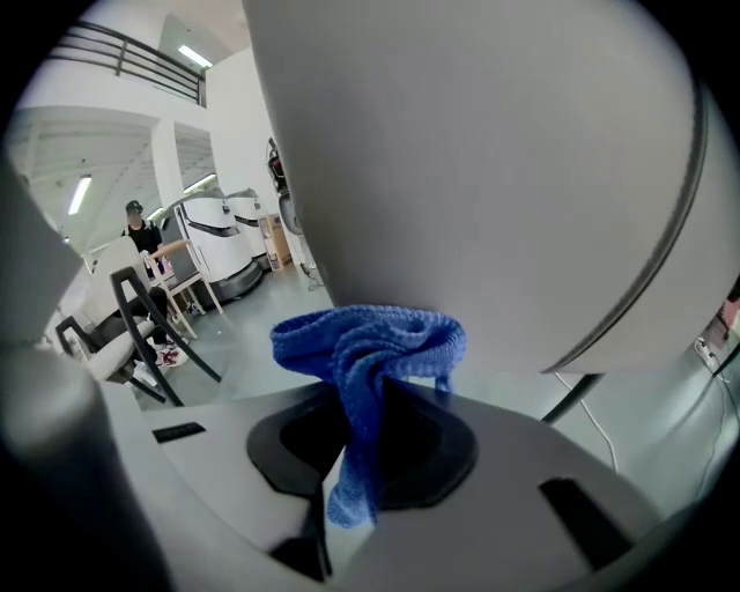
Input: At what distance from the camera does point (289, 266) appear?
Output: Looks like 1.96 m.
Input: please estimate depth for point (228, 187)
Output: About 1.81 m.
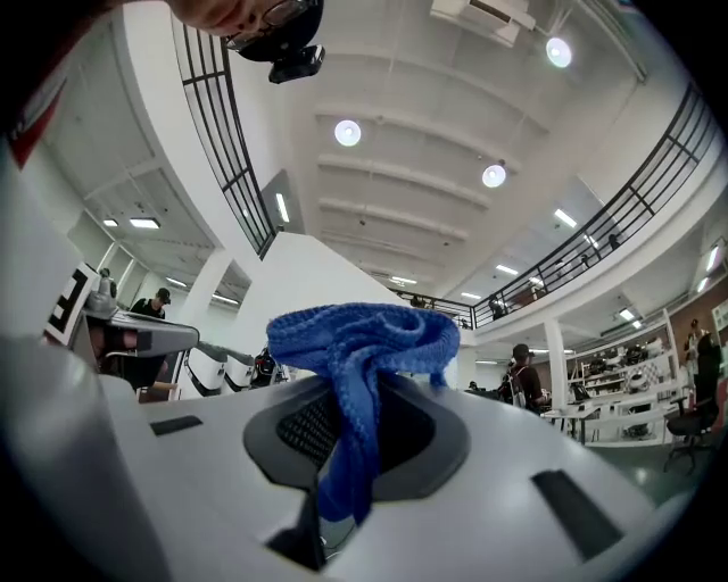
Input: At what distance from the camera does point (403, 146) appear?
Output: Looks like 3.37 m.
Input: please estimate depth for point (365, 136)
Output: About 3.35 m.
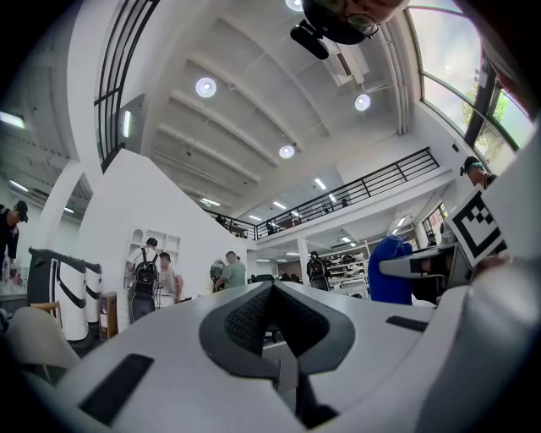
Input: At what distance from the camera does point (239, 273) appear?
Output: Looks like 2.32 m.
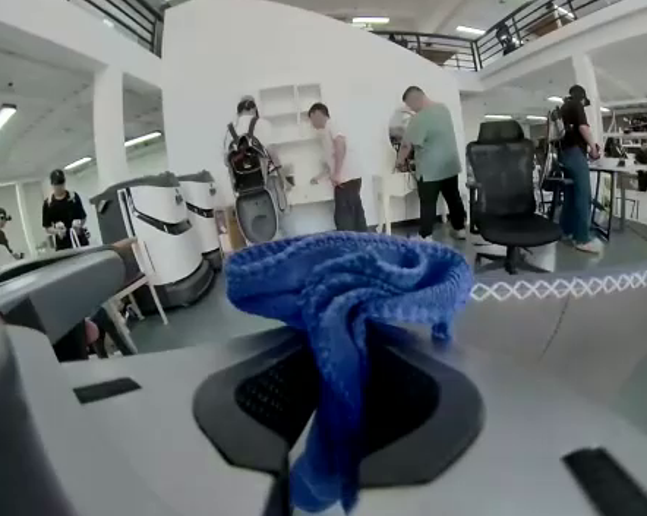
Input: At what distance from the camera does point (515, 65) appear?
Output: Looks like 1.95 m.
